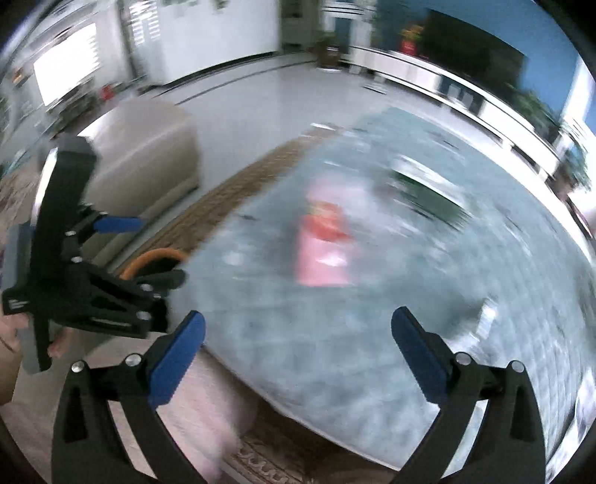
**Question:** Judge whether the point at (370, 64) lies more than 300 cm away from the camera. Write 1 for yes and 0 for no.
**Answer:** 0

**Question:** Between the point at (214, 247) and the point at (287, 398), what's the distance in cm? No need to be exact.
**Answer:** 18

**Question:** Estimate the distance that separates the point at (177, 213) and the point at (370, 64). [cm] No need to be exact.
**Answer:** 259

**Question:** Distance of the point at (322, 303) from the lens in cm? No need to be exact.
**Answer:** 22

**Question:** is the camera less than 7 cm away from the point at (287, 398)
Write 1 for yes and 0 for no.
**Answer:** 0

